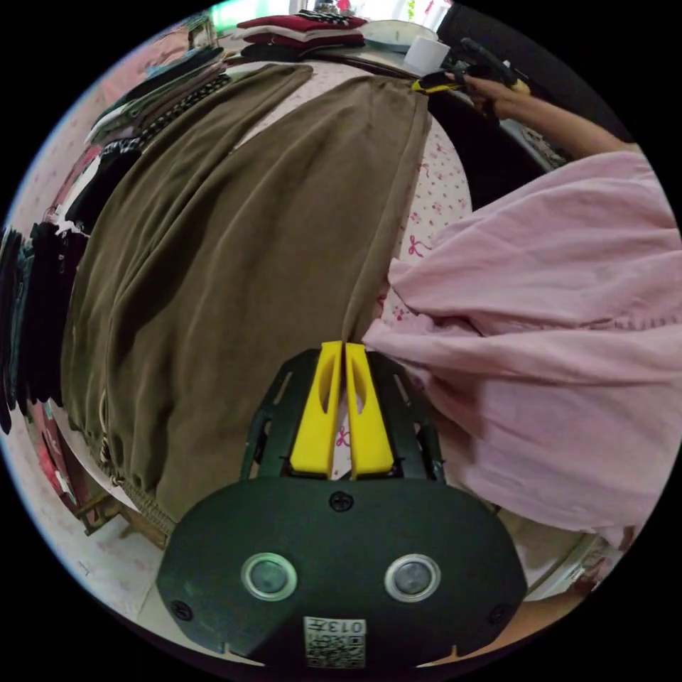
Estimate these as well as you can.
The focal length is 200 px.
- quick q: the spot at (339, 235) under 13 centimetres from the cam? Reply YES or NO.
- NO.
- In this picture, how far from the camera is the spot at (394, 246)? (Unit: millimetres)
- 303 millimetres.
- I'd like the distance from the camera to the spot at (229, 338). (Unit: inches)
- 11.1 inches.
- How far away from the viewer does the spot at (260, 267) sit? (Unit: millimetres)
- 289 millimetres.
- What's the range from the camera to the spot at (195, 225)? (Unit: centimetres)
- 25.7 centimetres.
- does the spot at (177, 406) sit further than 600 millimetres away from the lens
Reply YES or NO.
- NO.
